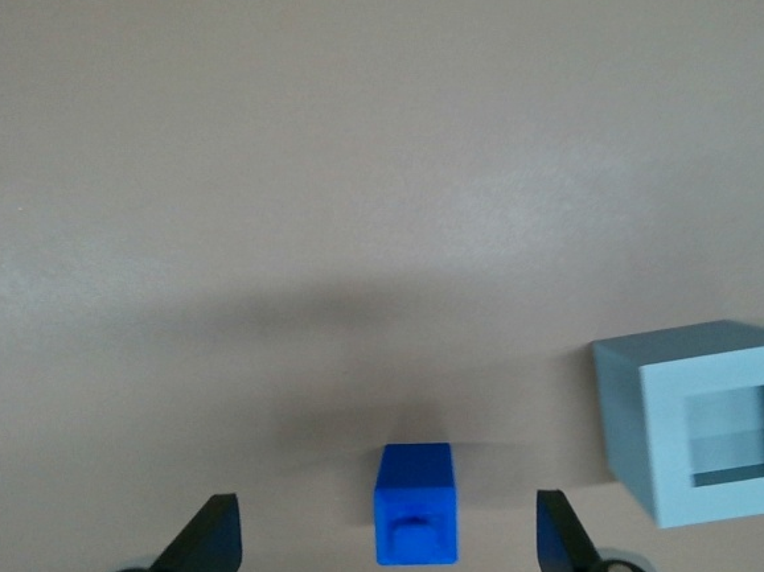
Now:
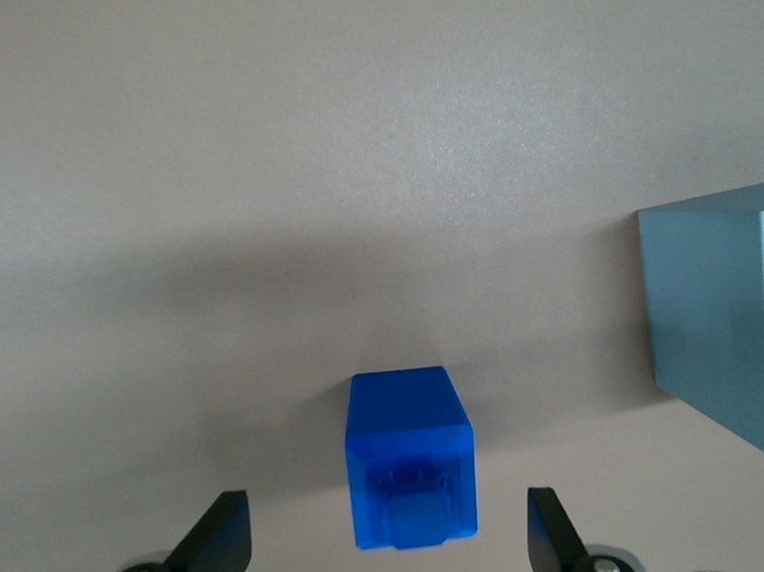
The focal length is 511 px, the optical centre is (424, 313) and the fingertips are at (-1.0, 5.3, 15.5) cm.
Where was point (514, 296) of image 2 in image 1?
[504, 396]
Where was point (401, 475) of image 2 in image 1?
[407, 517]
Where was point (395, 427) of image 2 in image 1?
[407, 484]
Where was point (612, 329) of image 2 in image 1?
[575, 424]
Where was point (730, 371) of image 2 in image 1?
[637, 466]
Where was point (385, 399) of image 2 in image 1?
[404, 464]
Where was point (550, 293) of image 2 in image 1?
[529, 396]
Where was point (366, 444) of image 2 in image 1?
[387, 494]
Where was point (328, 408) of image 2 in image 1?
[366, 466]
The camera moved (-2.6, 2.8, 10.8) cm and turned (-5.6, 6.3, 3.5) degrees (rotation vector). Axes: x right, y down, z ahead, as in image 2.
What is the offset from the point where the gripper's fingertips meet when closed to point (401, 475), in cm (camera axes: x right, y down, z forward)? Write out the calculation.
Same point in image 1: (407, 517)
Lens distortion: small
Without the rotation = (407, 517) rotated by (5.6, -6.3, -3.5) degrees = (363, 465)
Parallax in x = 363 − 401 = -38 px
Pixels from centre = 363 − 424 = -61 px
Depth = (focal length × move right − pixels from centre × move ahead) / parallax = (511 × (-2.6) − (-61) × 10.8) / (-38) = (-1328.6 − (-658.8)) / (-38) = -669.8 / (-38) = 17.6 cm
Right of the camera = (x − centre x) × depth / focal length = (401 − 424) × 17.6 / 511 = -0.8 cm
Down from the camera = (y − centre y) × depth / focal length = (475 − 313) × 17.6 / 511 = 5.6 cm
From the fingertips = (right, down, depth) − fingertips = (-0.8, 5.6, 17.6) − (-1.0, 5.3, 15.5) = (0.2, 0.3, 2.1) cm
Between the fingers? no
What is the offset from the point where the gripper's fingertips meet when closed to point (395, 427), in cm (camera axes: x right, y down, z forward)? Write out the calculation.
Same point in image 1: (407, 484)
Lens distortion: small
Without the rotation = (407, 484) rotated by (5.6, -6.3, -3.5) degrees = (360, 434)
Parallax in x = 360 − 395 = -35 px
Pixels from centre = 360 − 424 = -64 px
Depth = (focal length × move right − pixels from centre × move ahead) / parallax = (511 × (-2.6) − (-64) × 10.8) / (-35) = (-1328.6 − (-691.2)) / (-35) = -637.4 / (-35) = 18.2 cm
Right of the camera = (x − centre x) × depth / focal length = (395 − 424) × 18.2 / 511 = -1.0 cm
Down from the camera = (y − centre y) × depth / focal length = (427 − 313) × 18.2 / 511 = 4.1 cm
From the fingertips = (right, down, depth) − fingertips = (-1.0, 4.1, 18.2) − (-1.0, 5.3, 15.5) = (0.0, -1.2, 2.7) cm
Between the fingers? no
